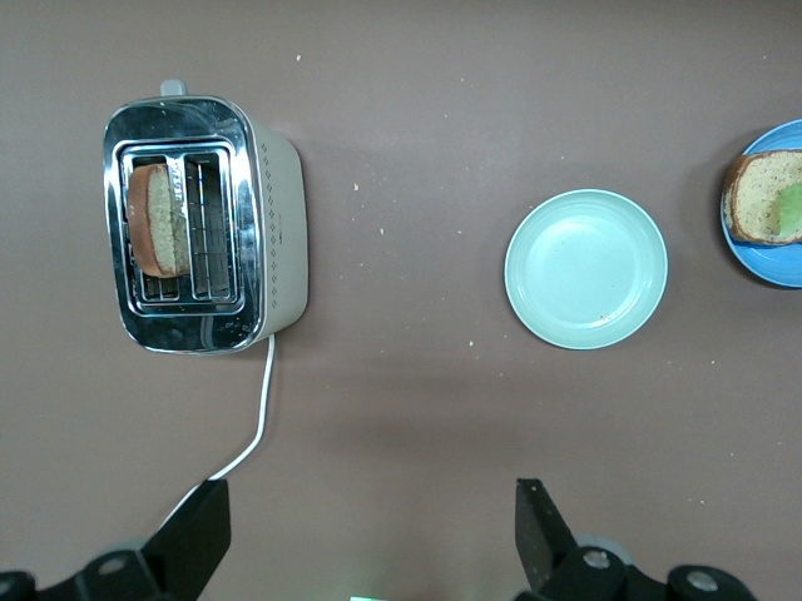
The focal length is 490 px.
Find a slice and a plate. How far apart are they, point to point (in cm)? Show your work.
Slice: at (157, 224), depth ≈ 43.0 cm
Plate: at (585, 266), depth ≈ 60.9 cm
Difference across the image ≈ 44.9 cm
Depth difference = 60.9 - 43.0 = 17.9 cm
Distance = √(difference across the image² + depth difference²) = √(44.9² + 17.9²) = 48.3 cm
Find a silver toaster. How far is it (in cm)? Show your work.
Position in the image: (232, 169)
Opposite edges: (197, 97), (216, 352)
Size in the image = √((216 - 197)² + (352 - 97)²) = 256 px
Physical size ≈ 24.1 cm
Distance from the camera = focal length × physical size / size in the image = 490 × 24.1 / 256 = 46.1 cm
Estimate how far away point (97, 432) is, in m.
0.693
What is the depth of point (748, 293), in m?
0.609
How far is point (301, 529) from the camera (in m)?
0.689
